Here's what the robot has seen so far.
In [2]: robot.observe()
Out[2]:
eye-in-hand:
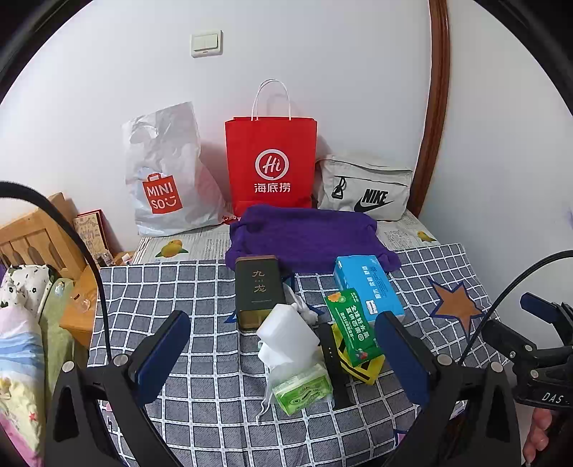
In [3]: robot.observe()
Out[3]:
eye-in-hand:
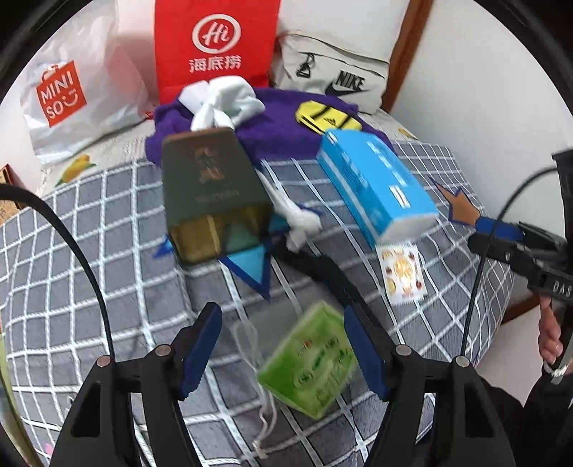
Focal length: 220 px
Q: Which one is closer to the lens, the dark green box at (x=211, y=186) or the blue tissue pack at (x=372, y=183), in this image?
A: The dark green box is closer.
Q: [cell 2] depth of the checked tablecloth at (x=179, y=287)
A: Looks like 40.5 cm.
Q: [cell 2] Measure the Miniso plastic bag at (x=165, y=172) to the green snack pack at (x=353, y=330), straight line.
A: Straight line: 47.9 cm.
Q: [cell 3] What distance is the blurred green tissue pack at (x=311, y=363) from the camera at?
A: Somewhere near 13.1 cm.
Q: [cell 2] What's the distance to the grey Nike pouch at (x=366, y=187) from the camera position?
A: I'd say 59.1 cm.
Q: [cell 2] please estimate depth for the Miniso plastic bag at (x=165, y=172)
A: The Miniso plastic bag at (x=165, y=172) sits about 41.4 cm away.
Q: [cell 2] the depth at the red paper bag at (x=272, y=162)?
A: Looks like 52.9 cm.
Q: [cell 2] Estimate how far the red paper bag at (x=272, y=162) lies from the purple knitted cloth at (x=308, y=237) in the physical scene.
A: About 21.3 cm apart.
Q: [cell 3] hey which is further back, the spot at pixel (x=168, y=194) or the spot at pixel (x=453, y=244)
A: The spot at pixel (x=453, y=244) lies farther out.
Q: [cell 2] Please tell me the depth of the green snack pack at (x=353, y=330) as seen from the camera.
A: Its depth is about 30.5 cm.
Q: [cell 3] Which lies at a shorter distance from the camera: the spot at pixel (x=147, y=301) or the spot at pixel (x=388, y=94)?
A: The nearer one is the spot at pixel (x=147, y=301).
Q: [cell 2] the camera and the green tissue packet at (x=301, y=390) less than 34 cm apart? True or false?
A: true
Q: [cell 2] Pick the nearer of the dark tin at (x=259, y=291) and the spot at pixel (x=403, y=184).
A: Pretty sure it's the dark tin at (x=259, y=291).
